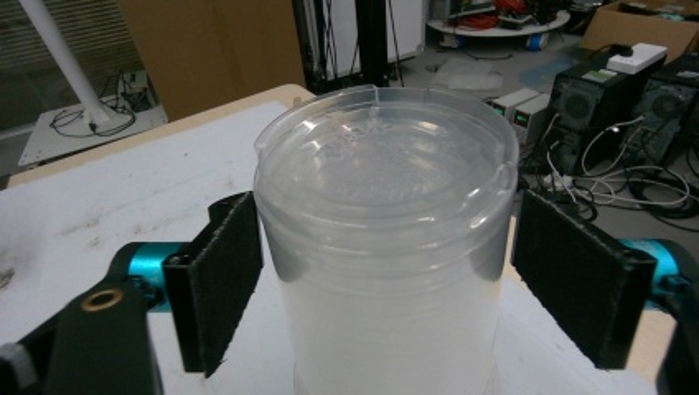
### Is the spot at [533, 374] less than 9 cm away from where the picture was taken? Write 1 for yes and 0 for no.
0

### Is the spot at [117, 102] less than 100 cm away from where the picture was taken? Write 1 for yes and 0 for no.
0

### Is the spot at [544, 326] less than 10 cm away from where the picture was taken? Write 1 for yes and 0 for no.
0

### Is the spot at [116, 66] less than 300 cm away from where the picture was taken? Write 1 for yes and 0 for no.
1

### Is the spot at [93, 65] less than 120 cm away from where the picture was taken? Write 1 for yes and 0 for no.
0

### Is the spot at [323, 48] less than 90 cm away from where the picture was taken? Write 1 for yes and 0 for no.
0

